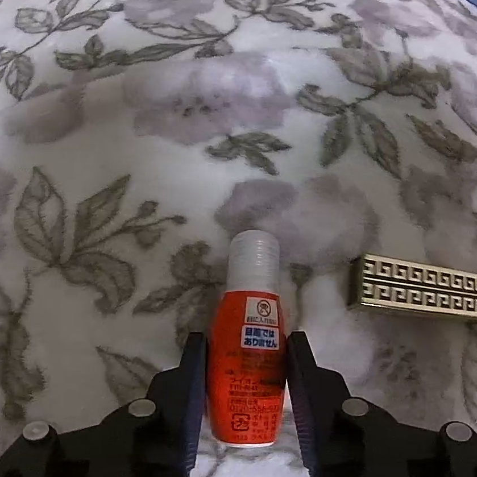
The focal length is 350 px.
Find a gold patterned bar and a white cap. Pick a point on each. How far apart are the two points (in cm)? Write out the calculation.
Gold patterned bar: pixel (422, 289), depth ≈ 12.5 cm
White cap: pixel (252, 251), depth ≈ 13.0 cm
Difference in the image plane ≈ 7.0 cm
Depth difference = 13.0 - 12.5 = 0.5 cm
Distance = sqrt(difference in the image plane^2 + depth difference^2) = sqrt(7.0^2 + 0.5^2) = 7.0 cm
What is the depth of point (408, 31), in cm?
18.6
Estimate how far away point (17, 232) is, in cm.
13.5
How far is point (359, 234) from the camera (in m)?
0.145
